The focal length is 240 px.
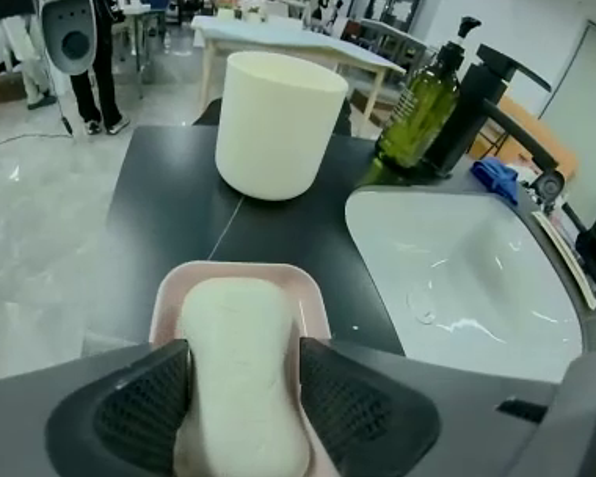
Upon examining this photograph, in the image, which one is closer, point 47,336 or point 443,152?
point 443,152

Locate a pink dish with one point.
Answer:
[168, 308]

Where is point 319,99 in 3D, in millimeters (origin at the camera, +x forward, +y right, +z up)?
(134, 16, 84)

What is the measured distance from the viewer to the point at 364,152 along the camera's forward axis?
0.304 metres

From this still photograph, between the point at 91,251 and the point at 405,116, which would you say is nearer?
the point at 405,116

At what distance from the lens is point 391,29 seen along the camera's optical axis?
2.792 meters

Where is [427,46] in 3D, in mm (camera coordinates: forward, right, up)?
(3005, 2183, 2918)

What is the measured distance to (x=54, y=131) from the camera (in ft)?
3.836

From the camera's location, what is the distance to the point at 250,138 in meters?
0.149

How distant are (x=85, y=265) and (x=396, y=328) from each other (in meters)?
1.176

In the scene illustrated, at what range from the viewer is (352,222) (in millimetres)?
211

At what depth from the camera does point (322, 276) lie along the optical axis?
0.555ft

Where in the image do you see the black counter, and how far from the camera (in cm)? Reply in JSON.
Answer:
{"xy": [163, 203], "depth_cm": 16.4}

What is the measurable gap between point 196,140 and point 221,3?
1.957 m

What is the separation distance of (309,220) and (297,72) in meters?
0.121

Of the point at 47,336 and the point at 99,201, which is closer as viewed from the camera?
the point at 47,336

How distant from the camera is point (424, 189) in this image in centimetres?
29.9

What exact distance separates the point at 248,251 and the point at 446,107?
0.857 feet

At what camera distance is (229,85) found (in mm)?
131
